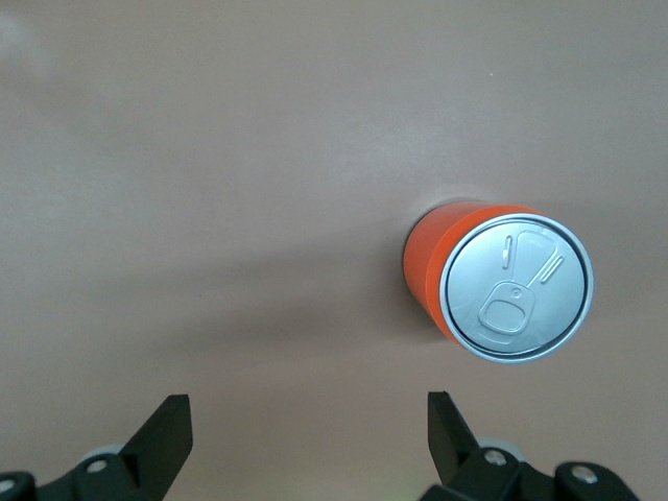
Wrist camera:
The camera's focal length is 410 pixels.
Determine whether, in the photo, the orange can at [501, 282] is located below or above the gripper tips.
above

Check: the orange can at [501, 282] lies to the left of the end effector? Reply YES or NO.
NO

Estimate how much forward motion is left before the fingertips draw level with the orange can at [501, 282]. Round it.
around 27 cm

